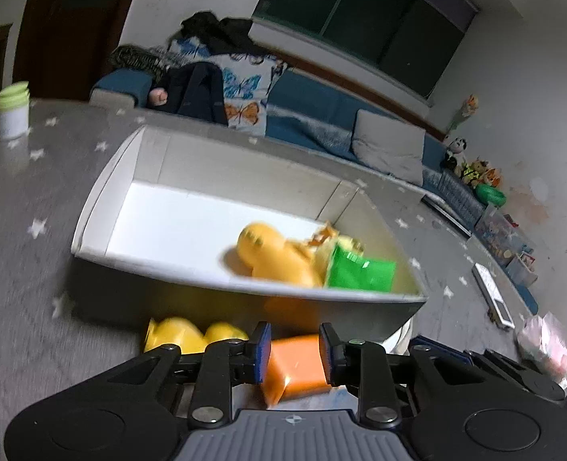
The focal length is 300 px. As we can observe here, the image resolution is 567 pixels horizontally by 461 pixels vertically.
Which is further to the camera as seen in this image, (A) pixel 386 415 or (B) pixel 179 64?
(B) pixel 179 64

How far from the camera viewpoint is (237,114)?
1.483 metres

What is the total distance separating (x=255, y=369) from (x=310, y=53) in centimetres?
257.8

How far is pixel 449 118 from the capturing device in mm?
2473

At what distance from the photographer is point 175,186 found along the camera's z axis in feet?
1.083

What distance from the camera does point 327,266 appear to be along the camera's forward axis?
244 millimetres

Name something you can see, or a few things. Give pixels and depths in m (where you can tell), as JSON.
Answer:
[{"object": "remote", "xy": [493, 292], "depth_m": 0.454}, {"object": "pink bag", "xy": [545, 344]}, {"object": "green packet", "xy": [361, 274], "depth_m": 0.241}, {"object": "white box", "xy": [105, 200], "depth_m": 0.198}, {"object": "green lid", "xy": [14, 96]}, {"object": "grey star-patterned table", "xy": [13, 224]}]

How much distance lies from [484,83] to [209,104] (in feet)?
8.171

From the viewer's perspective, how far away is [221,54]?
137.3 centimetres

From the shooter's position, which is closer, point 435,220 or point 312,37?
point 435,220

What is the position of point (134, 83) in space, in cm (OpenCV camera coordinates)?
(-63.5, -63.6, 104.5)

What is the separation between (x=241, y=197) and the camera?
0.361m

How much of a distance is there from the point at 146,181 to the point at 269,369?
24.8 centimetres

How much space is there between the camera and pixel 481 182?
2062mm

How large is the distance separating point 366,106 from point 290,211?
1.933 meters

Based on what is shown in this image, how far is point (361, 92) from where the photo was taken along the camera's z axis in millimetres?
2236

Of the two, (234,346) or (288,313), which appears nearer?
(234,346)

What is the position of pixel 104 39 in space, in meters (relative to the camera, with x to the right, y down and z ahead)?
(-1.230, -1.350, 1.457)
